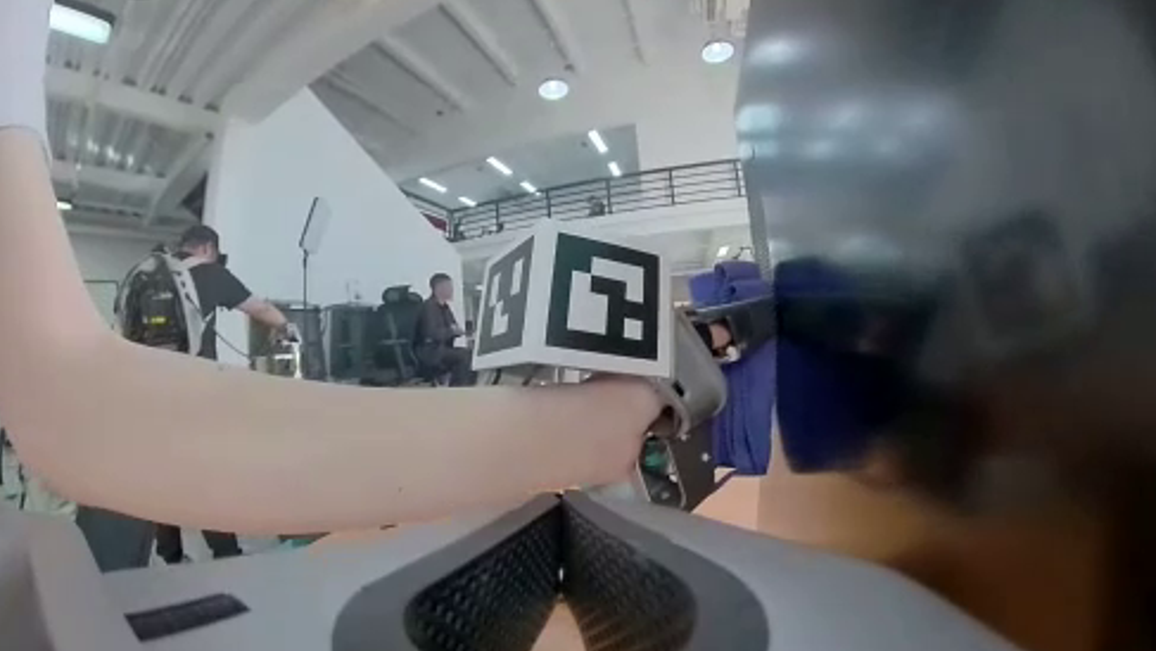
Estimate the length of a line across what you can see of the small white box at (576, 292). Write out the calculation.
Real size ~ 6.4 cm
Edges: (573, 366), (579, 226)
Size in the image = sqrt((579 - 573)**2 + (366 - 226)**2) = 140 px
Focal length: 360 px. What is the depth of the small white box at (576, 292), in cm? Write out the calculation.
Depth = focal length * real size / size in the image = 360 * 6.4 / 140 = 16.5 cm
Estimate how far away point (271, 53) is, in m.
1.641
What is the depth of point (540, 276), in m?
0.153
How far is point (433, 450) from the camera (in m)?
0.138
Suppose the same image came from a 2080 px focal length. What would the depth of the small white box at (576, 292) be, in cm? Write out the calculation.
Depth = focal length * real size / size in the image = 2080 * 6.4 / 140 = 95.1 cm
